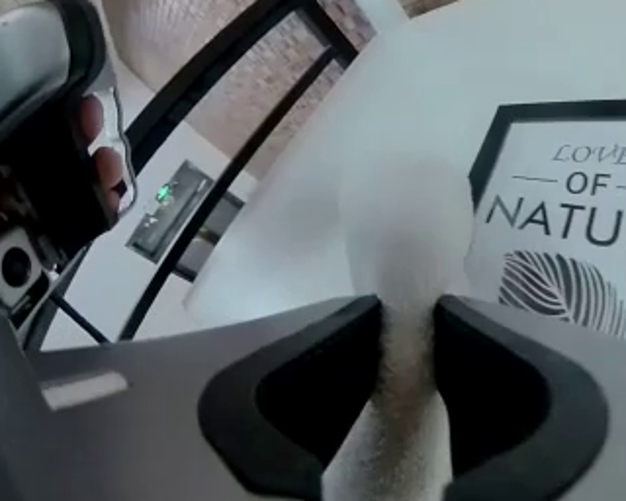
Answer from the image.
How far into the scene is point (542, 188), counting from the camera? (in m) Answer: Roughly 0.131 m
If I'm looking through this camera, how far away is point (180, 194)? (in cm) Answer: Roughly 445.5 cm
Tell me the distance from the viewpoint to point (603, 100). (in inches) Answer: Roughly 4.3 in
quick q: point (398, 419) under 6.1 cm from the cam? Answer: No
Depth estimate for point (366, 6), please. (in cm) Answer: Roughly 54.2 cm
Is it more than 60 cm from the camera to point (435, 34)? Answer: No
